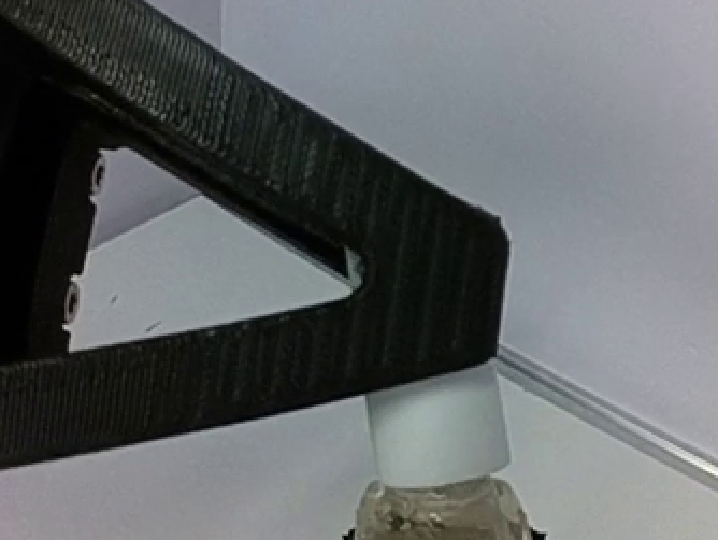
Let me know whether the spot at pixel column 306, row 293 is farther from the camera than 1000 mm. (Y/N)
N

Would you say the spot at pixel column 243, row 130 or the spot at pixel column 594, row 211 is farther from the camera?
the spot at pixel column 594, row 211

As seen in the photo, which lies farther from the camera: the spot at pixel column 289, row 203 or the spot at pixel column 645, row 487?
the spot at pixel column 645, row 487

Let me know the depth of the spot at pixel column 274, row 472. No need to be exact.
approx. 601 mm

